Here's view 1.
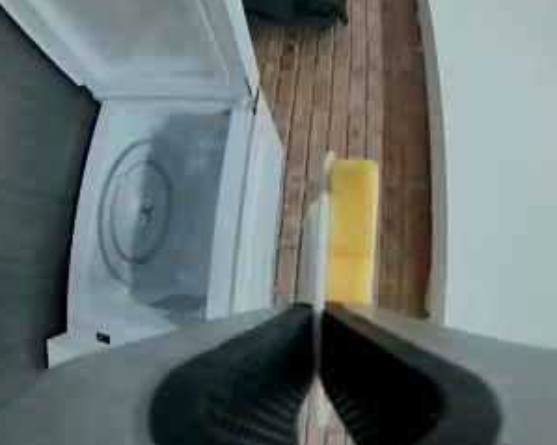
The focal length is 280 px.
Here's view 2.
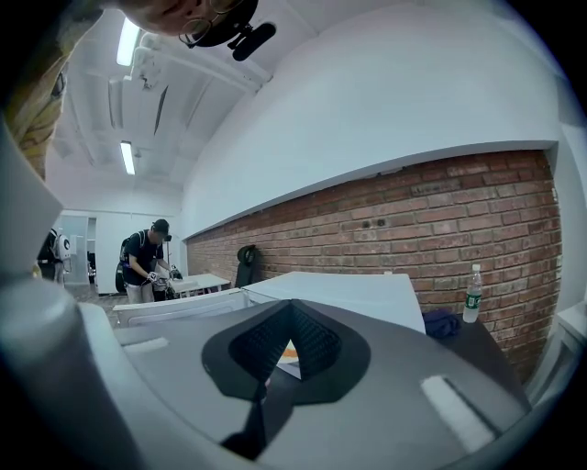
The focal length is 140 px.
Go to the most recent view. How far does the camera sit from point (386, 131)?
0.438 metres.
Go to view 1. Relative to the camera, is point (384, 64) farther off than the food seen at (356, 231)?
Yes.
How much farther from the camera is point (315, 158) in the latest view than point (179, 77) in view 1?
0.372 metres.
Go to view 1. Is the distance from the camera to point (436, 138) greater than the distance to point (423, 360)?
Yes.
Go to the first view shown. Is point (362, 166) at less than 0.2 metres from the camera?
Yes.
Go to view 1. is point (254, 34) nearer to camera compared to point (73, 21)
No.
